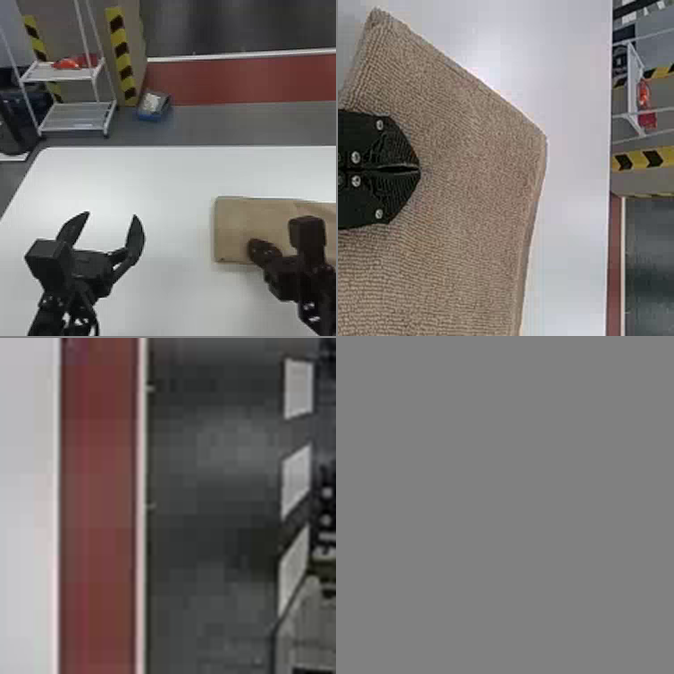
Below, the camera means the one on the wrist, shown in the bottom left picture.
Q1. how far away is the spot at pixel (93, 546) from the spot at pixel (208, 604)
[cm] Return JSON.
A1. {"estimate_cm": 177}

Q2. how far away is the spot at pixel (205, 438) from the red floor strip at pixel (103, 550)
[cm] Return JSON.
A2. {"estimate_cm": 141}

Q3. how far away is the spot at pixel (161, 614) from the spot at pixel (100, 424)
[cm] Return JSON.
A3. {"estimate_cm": 120}

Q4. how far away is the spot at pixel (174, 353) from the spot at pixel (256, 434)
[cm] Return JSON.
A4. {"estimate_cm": 201}

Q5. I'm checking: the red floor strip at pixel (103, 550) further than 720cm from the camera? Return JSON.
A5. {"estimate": false}

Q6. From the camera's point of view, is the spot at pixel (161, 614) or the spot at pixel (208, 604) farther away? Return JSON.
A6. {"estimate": "spot at pixel (208, 604)"}

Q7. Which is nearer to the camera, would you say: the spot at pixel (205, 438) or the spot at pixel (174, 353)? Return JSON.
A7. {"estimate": "spot at pixel (174, 353)"}

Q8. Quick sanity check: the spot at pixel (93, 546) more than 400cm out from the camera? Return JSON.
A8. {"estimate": false}

